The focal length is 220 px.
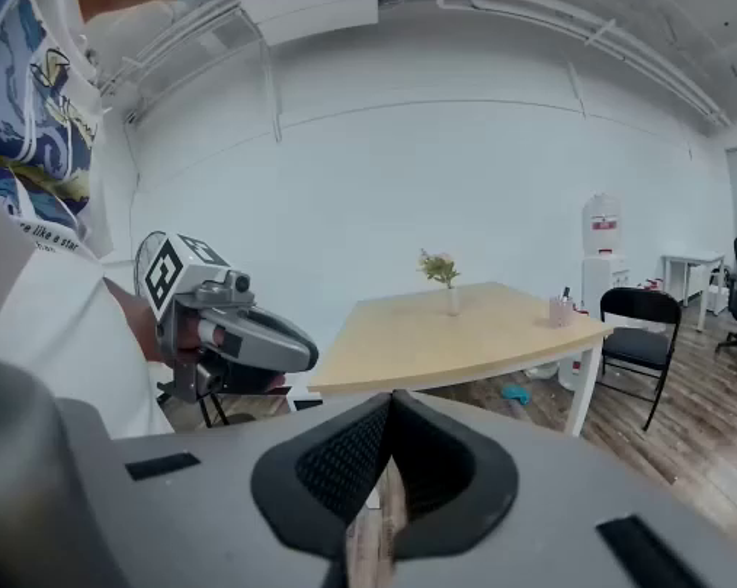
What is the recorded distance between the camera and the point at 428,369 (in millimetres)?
579

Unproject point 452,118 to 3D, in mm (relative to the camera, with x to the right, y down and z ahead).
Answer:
(583, -1277, 1244)

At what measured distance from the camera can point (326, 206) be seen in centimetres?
148.2

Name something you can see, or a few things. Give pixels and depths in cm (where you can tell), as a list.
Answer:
- black chair (647, 334)
- small pink cup (564, 309): 56.9 cm

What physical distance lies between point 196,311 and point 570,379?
1.846m

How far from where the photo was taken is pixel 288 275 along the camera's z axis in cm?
161.7

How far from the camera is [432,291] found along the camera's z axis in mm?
1467

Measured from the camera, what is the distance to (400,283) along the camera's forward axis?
5.025ft

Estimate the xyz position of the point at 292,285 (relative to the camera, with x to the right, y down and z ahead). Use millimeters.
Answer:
(-569, -62, 1629)

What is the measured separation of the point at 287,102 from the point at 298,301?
1.581 m

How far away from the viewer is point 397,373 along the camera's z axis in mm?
594

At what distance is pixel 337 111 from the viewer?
4.352 ft

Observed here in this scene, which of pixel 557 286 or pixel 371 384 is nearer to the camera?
pixel 371 384

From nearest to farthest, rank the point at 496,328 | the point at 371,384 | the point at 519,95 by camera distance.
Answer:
the point at 371,384 < the point at 496,328 < the point at 519,95

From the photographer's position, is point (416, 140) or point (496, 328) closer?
point (496, 328)

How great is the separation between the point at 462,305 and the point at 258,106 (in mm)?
2139

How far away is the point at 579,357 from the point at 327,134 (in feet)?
7.550

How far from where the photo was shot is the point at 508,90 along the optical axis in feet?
3.684
